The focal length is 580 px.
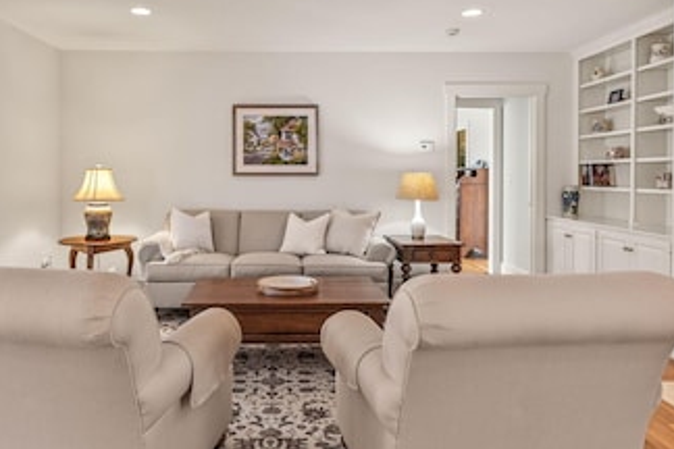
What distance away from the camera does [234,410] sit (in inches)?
116

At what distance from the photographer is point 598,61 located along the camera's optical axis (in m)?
5.80

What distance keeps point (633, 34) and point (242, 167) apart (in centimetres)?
364

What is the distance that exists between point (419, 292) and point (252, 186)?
4.42 m

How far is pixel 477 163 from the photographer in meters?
8.88

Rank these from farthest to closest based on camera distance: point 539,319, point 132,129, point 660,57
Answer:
point 132,129 > point 660,57 > point 539,319

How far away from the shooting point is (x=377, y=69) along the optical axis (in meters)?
5.79

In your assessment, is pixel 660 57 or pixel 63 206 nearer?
pixel 660 57

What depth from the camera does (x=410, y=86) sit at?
5.84 metres

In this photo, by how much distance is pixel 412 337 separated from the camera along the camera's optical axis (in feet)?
4.93

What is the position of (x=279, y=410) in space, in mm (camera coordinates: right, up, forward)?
(-297, -919, 2972)

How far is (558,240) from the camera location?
573cm

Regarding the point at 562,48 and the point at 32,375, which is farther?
the point at 562,48

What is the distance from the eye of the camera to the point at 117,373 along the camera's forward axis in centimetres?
157

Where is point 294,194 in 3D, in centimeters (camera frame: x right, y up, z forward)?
(-45, 32, 583)

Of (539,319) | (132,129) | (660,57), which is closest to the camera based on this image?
(539,319)

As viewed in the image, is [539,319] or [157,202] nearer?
[539,319]

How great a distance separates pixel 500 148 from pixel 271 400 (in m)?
4.96

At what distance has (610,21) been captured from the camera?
4.77 meters

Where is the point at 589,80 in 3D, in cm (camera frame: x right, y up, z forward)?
(250, 146, 588)

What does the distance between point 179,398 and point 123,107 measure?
443 cm

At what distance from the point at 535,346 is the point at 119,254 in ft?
16.5

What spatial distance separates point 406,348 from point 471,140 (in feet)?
26.2
